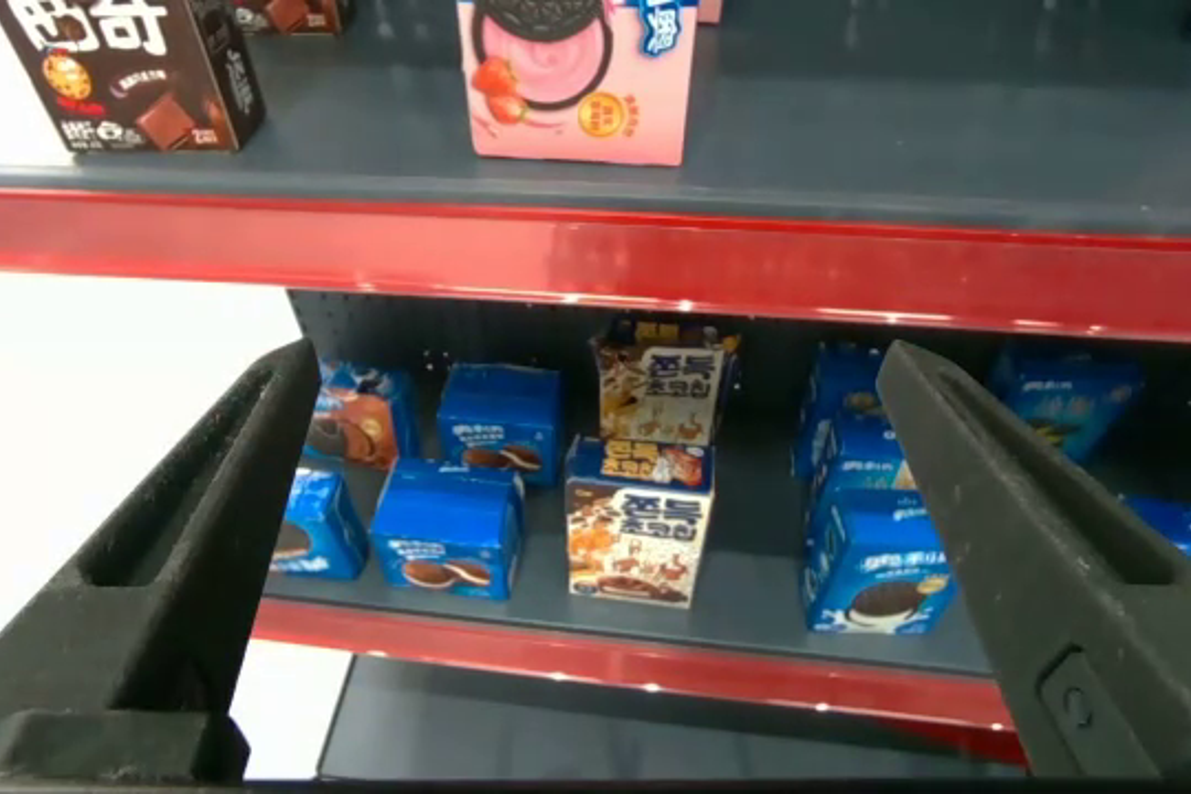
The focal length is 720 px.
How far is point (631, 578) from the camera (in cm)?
57.7
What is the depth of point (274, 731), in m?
0.855
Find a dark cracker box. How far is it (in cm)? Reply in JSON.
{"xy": [137, 67], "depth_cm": 31.8}
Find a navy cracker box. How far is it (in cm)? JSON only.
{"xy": [878, 583], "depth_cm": 52.6}
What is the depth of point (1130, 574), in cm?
8.2
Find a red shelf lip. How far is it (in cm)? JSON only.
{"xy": [980, 279], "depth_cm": 28.8}
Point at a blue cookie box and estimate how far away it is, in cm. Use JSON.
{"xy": [501, 404], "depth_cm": 65.2}
